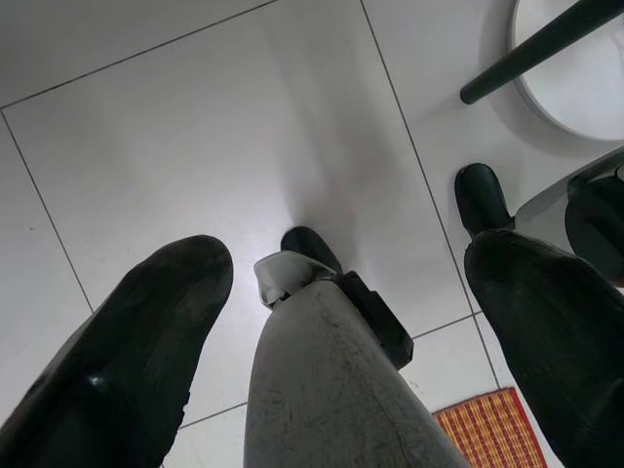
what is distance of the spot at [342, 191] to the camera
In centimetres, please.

60.2 centimetres

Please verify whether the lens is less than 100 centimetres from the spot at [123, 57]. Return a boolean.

True

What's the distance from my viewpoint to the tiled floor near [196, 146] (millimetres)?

583 millimetres

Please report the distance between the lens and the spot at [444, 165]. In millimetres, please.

609 millimetres

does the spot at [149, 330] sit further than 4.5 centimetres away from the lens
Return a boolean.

True

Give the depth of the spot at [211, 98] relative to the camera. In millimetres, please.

578 millimetres

